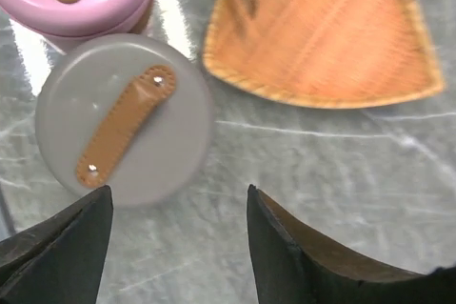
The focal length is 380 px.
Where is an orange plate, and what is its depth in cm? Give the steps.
Position in the image: (327, 29)
Endpoints: (211, 15), (422, 15)
Span in the image = 422 - 211 = 211 px
Actual span ≈ 20.6 cm
Distance from the camera = focal length * actual span / span in the image = 380 * 20.6 / 211 = 37.1 cm
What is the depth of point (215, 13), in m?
0.35
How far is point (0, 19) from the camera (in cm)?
36.0
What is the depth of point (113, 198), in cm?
22.3
